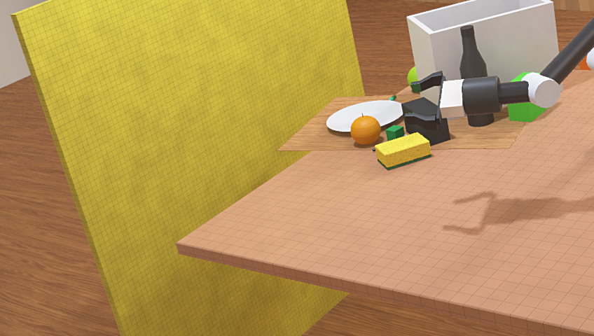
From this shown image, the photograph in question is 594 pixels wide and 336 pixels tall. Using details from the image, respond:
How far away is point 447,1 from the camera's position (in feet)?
19.143

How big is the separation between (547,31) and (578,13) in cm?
304.7

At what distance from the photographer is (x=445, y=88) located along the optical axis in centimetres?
173.0

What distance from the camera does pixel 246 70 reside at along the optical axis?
2.461 metres

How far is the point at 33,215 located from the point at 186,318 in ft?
6.275

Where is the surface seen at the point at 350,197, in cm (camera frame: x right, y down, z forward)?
(11.2, 6.2, 195.5)

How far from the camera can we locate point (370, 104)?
7.916 ft

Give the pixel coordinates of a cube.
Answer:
[394, 132]

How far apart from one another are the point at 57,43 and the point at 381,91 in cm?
272.9

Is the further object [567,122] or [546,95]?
[567,122]

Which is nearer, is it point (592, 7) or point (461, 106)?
point (461, 106)

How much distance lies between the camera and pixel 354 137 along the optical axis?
7.163 ft

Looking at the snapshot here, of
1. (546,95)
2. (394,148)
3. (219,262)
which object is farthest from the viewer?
(394,148)

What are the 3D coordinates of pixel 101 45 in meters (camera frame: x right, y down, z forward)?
(-0.440, -0.275, 2.104)

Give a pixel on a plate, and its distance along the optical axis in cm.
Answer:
(372, 108), 239.9 cm

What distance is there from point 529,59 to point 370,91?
2.420 meters

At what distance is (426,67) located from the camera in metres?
2.255

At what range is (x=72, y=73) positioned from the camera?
2.052 m

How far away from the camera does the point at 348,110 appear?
7.909 ft
